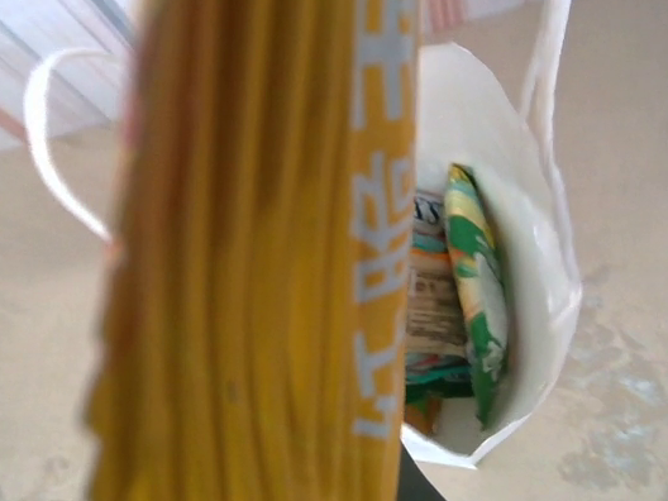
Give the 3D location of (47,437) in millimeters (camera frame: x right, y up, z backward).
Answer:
(-315, -205, -535)

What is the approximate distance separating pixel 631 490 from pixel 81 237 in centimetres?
62.7

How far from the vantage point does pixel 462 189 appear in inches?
13.90

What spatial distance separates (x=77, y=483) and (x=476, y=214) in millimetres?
474

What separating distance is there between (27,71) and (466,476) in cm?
66.9

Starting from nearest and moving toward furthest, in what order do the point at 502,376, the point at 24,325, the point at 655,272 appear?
the point at 502,376, the point at 655,272, the point at 24,325

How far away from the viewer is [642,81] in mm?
481

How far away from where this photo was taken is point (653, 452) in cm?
38.0

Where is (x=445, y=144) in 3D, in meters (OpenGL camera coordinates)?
(0.075, 0.071, -0.338)

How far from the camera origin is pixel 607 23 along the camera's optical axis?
1.687 feet

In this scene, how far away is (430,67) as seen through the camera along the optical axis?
0.268 meters

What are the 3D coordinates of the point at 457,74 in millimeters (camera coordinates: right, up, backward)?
(65, 93, -262)

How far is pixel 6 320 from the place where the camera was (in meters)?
0.615

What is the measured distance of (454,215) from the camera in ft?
1.138

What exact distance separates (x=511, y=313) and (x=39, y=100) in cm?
64.3

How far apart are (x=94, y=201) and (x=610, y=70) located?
0.621 m

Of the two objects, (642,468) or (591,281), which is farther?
(591,281)

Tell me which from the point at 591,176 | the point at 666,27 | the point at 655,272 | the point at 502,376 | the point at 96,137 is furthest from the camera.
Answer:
the point at 96,137

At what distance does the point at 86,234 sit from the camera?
0.628 metres

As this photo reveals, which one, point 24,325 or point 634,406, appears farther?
point 24,325

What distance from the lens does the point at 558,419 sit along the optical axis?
40.4 centimetres

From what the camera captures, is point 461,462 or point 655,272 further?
point 655,272

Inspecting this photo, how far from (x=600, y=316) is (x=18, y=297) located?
0.659m
